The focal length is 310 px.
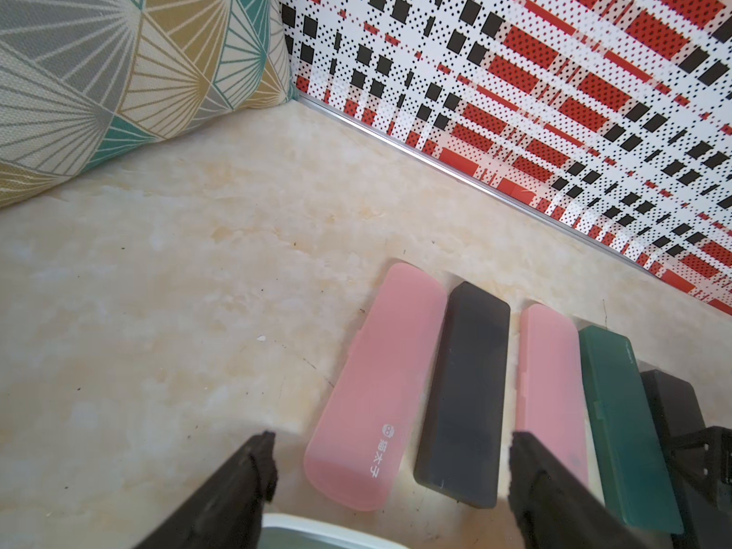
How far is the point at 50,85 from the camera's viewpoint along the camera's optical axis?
0.220 m

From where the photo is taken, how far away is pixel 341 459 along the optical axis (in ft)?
0.803

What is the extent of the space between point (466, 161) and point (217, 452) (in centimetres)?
49.3

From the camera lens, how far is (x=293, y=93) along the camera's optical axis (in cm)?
44.9

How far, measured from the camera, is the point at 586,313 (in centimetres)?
41.7

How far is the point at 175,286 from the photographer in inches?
11.32

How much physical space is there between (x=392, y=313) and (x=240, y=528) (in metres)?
0.241

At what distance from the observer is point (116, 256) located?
286mm

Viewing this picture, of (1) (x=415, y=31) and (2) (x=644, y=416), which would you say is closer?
(2) (x=644, y=416)

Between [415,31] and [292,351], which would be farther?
[415,31]

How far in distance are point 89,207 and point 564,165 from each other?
0.594 m

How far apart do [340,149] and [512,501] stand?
1.346ft

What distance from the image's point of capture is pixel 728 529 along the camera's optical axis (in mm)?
296

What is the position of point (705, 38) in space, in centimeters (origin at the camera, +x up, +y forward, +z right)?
(24.3, 31.4, 37.3)

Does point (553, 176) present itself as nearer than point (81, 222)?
No

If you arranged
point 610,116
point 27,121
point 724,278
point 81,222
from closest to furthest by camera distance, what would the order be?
1. point 27,121
2. point 81,222
3. point 610,116
4. point 724,278

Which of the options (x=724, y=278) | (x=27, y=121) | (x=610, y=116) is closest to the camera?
(x=27, y=121)

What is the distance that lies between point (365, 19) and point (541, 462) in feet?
1.587

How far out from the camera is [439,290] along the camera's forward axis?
1.132 ft

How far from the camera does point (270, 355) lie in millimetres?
282

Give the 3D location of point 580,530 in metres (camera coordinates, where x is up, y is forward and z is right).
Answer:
(-0.047, 0.059, 0.042)

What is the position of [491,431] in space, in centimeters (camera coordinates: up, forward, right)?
(-13.3, 27.8, 11.5)

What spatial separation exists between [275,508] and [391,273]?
0.211 meters
